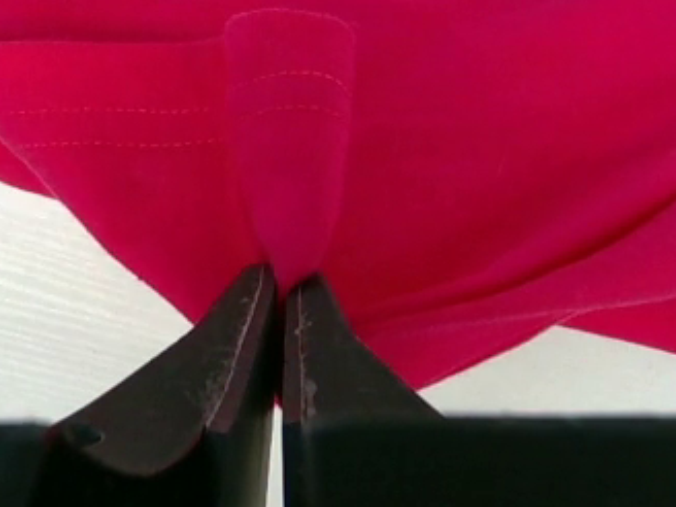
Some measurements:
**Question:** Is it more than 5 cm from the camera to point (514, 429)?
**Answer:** No

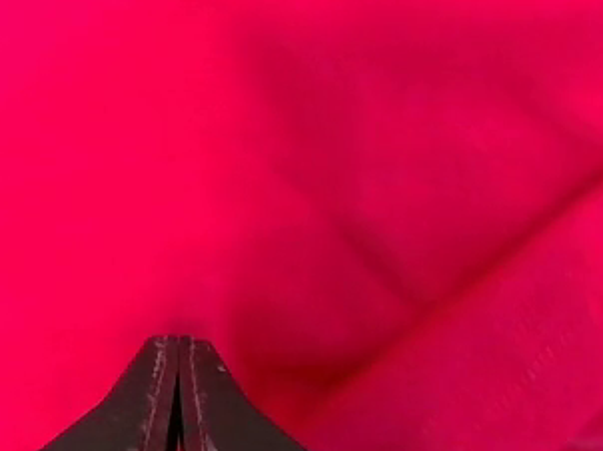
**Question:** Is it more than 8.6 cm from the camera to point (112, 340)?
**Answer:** Yes

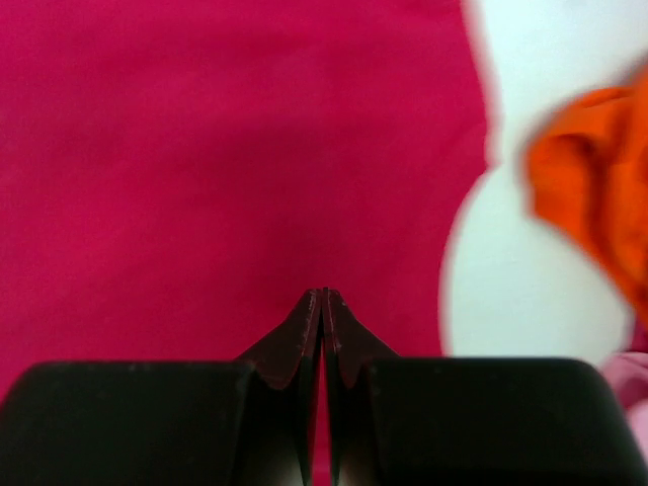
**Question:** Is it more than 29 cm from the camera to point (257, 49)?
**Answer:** No

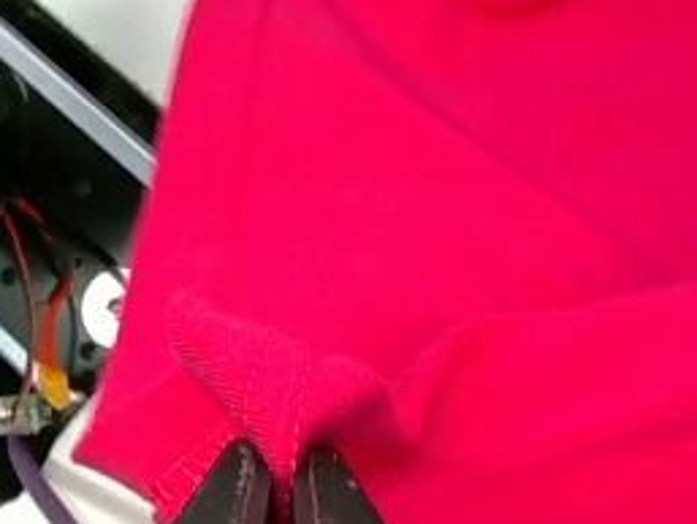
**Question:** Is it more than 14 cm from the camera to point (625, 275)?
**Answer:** Yes

